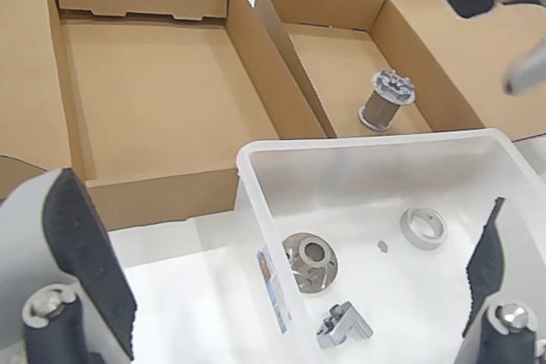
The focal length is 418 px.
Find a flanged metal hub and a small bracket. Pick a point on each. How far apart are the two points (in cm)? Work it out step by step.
Flanged metal hub: at (312, 261), depth ~ 37.4 cm
Small bracket: at (344, 324), depth ~ 34.8 cm
Difference across the image ~ 5.4 cm
Depth difference = 37.4 - 34.8 = 2.6 cm
Straight-line distance = sqrt(difference across the image**2 + depth difference**2) = sqrt(5.4**2 + 2.6**2) = 6.0 cm
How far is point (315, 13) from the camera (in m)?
0.625
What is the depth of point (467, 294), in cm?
41.2
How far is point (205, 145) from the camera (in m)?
0.432
